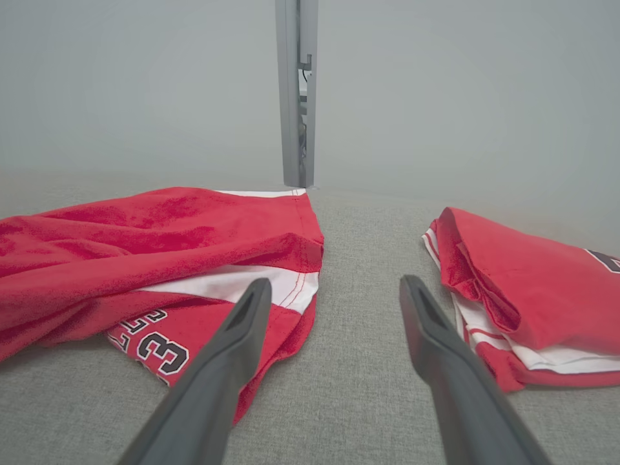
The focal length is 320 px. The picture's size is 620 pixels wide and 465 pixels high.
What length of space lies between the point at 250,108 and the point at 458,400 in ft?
2.283

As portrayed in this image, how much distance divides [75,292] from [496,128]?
0.690 meters

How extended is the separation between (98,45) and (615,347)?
2.915 ft

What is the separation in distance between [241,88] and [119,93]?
0.879 ft

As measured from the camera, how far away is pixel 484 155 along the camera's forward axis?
0.637 metres

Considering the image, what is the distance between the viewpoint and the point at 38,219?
0.242 metres

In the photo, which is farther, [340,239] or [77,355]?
[340,239]

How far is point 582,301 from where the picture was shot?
0.204 meters

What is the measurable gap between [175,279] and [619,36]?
2.470 feet

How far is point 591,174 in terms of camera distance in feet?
2.004

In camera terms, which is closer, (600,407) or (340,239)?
(600,407)

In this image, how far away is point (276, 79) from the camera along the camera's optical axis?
2.102 ft

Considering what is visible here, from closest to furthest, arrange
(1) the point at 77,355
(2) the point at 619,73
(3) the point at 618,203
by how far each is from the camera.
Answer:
(1) the point at 77,355 < (2) the point at 619,73 < (3) the point at 618,203

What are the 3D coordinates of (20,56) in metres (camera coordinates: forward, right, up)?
(0.696, -0.601, 0.365)

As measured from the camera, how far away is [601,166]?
0.600 metres

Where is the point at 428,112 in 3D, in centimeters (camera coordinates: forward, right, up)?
(61.8, 22.8, 23.0)

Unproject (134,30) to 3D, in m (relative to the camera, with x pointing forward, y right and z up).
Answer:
(0.638, -0.330, 0.379)

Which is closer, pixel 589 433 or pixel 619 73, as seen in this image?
pixel 589 433

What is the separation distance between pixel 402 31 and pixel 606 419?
606 mm

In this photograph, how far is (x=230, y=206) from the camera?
341 millimetres

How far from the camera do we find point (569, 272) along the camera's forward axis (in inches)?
8.99

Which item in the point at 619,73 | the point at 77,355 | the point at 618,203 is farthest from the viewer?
the point at 618,203

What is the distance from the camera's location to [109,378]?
7.26 inches
